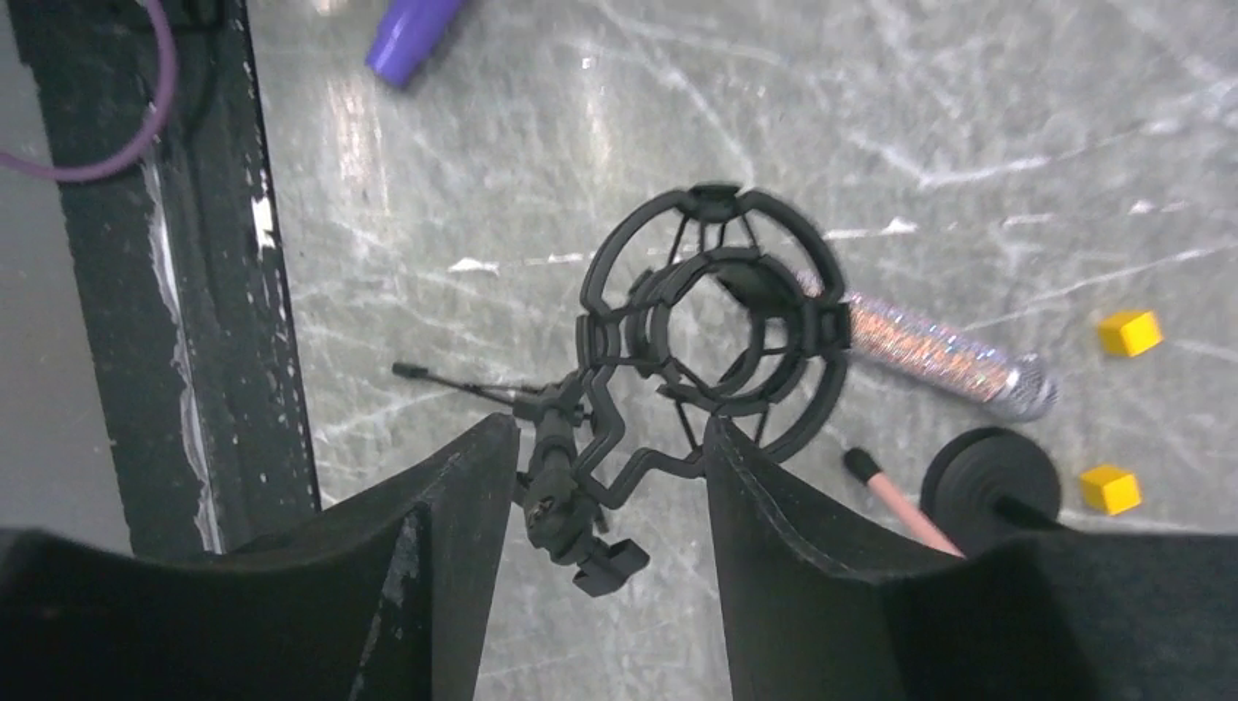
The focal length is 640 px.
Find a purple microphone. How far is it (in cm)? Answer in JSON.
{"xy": [402, 54], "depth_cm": 37.6}
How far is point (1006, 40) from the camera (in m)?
0.447
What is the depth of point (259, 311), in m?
0.404
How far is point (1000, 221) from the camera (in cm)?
46.2
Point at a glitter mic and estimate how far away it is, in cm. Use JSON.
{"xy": [908, 343], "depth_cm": 42.2}
